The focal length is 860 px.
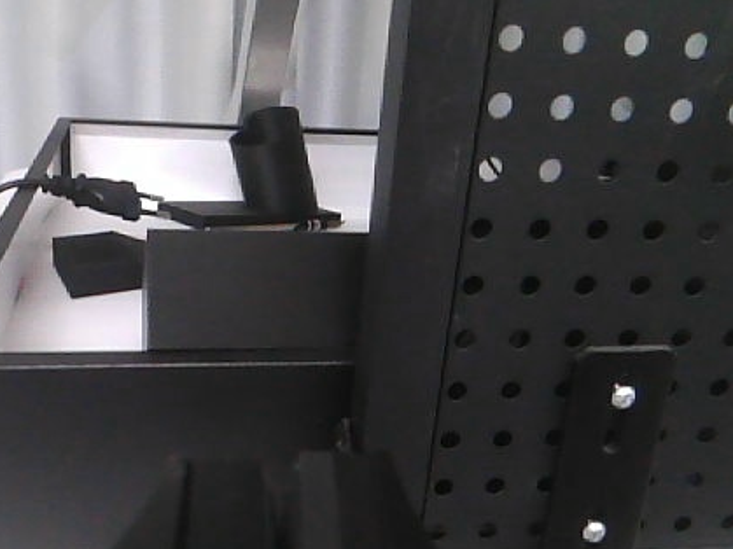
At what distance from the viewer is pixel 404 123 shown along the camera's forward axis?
0.701 ft

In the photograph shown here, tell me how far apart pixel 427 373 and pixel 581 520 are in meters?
0.071

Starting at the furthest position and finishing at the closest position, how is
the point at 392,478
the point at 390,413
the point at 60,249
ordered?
the point at 60,249 → the point at 390,413 → the point at 392,478

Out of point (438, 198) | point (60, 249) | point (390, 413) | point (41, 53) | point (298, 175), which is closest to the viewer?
point (438, 198)

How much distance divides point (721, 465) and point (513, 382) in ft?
0.250

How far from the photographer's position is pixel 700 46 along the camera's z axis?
0.224m

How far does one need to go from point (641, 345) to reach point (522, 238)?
5.1 centimetres

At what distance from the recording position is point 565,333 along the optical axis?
245mm

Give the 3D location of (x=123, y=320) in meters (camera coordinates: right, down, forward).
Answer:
(-0.119, 0.023, 0.414)

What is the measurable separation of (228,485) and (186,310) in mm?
175

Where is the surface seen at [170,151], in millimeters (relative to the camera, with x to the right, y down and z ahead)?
(-146, -93, 636)

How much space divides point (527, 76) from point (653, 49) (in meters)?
0.032

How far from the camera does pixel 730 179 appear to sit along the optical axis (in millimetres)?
239

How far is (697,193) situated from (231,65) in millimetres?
743

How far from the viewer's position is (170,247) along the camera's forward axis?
27.4cm

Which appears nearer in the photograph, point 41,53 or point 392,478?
point 392,478

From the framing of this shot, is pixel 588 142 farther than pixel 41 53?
No

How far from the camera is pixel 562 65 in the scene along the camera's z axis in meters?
0.218

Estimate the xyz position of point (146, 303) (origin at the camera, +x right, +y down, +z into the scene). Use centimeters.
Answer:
(-7.0, 0.9, 26.9)

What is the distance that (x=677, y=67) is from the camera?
8.84 inches

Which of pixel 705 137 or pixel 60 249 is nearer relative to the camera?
pixel 705 137

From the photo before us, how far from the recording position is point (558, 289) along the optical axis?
9.44 inches

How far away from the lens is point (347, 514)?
95 mm
